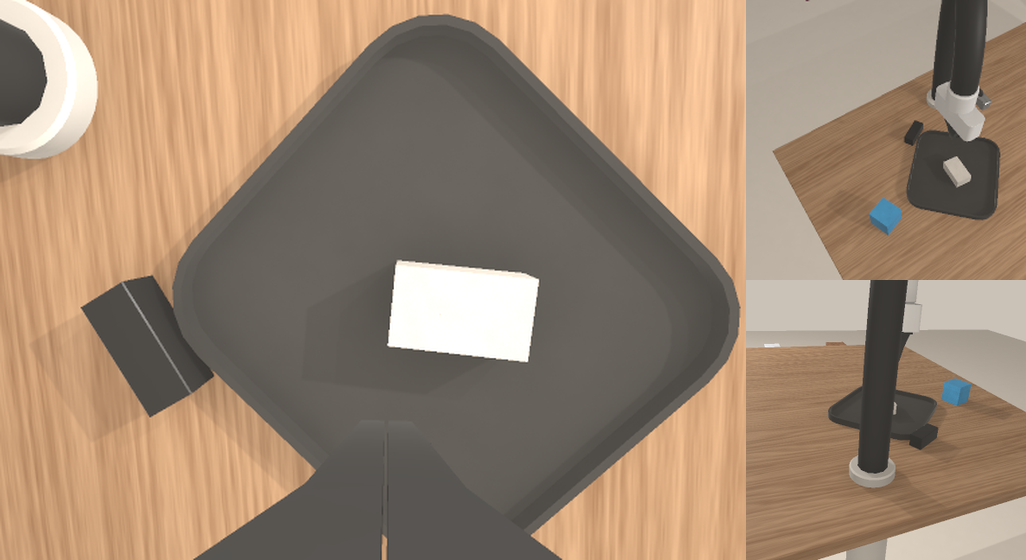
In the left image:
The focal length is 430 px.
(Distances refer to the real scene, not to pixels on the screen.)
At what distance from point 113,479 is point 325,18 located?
327mm

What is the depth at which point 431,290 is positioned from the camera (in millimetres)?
229

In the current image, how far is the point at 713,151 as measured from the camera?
0.24 meters

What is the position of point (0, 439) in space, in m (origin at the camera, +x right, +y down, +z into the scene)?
(-0.255, 0.108, 0.301)

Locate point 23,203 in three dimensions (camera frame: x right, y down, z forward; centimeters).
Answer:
(-22.5, -4.9, 27.7)

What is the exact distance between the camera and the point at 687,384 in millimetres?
243

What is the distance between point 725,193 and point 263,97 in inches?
10.87

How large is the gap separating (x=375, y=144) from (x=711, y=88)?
0.628 feet

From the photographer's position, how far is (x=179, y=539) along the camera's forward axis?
0.30 meters

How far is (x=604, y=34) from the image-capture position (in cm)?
23.4

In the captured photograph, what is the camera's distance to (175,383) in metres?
0.25

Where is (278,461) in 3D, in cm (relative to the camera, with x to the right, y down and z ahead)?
(-6.2, 11.8, 28.5)

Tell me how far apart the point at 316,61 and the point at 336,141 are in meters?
0.05

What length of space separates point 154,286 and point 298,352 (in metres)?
0.10

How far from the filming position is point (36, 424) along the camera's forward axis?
0.975 feet

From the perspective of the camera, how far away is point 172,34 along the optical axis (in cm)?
25.4

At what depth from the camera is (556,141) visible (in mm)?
241
